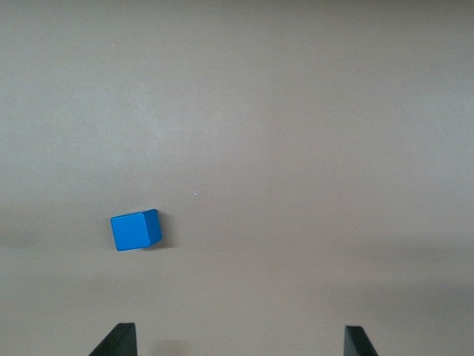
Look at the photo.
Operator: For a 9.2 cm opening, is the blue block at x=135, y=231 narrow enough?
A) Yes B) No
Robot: A
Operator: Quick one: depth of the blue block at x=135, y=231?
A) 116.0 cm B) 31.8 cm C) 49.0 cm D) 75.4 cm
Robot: C
